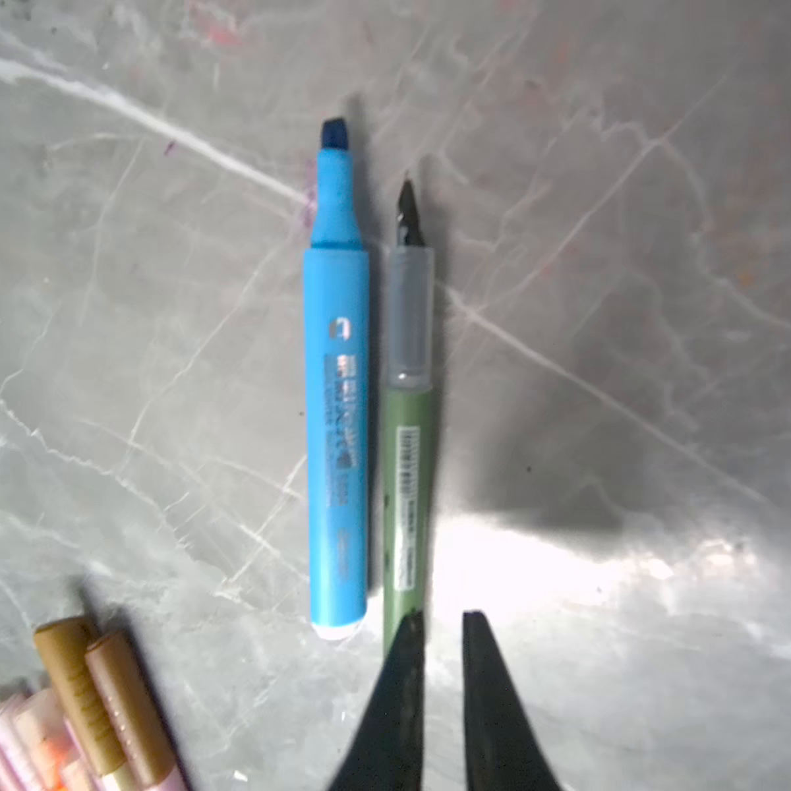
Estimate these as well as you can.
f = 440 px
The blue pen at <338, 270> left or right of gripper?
Left.
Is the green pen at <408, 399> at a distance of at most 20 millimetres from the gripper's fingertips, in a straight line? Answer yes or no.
No.
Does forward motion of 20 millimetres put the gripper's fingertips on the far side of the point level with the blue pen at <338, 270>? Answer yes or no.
No.
